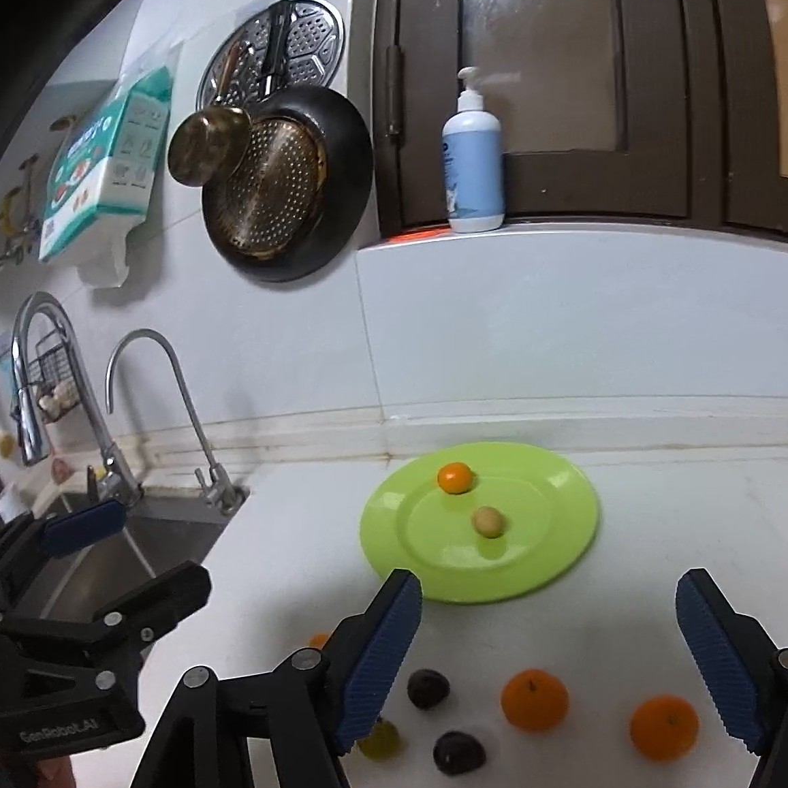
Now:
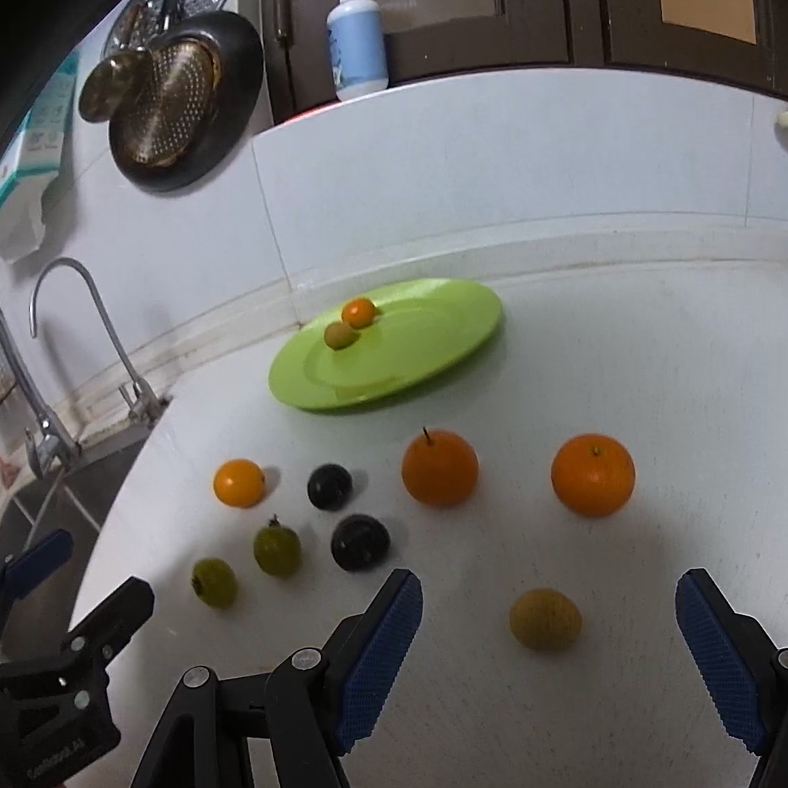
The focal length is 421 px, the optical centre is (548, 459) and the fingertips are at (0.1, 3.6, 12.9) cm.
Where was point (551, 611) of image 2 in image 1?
out of view
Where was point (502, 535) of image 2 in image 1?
[580, 762]
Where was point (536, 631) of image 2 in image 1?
out of view
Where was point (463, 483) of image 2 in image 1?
[553, 717]
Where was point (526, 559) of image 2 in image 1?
[597, 786]
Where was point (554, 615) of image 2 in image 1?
out of view
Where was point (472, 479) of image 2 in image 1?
[562, 714]
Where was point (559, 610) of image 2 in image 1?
out of view
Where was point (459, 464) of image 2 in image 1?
[553, 703]
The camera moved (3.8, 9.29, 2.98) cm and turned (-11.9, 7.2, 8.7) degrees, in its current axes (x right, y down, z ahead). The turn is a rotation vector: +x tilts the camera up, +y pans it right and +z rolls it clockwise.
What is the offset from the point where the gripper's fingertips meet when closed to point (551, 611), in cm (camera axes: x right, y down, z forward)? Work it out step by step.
Match in image 1: out of view, so can't triangulate
Estimated depth ~ 15.2 cm
Right of the camera ~ 0.1 cm
Down from the camera ~ 5.8 cm
From the fingertips = (right, down, depth) - fingertips = (0.1, 5.8, 15.2) - (0.1, 3.6, 12.9) = (0.0, 2.2, 2.3) cm
Is that point where the fingertips would close? no
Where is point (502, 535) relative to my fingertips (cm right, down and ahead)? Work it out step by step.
Match in image 1: (580, 762)
Lens distortion: too large to triangulate
Estimated depth ~ 20.5 cm
Right of the camera = (x - centre x) * depth / focal length = (502 - 548) * 20.5 / 421 = -2.2 cm
Down from the camera = (y - centre y) * depth / focal length = (535 - 459) * 20.5 / 421 = 3.7 cm
From the fingertips = (right, down, depth) - fingertips = (-2.2, 3.7, 20.5) - (0.1, 3.6, 12.9) = (-2.3, 0.1, 7.6) cm
Is that point where the fingertips would close? no
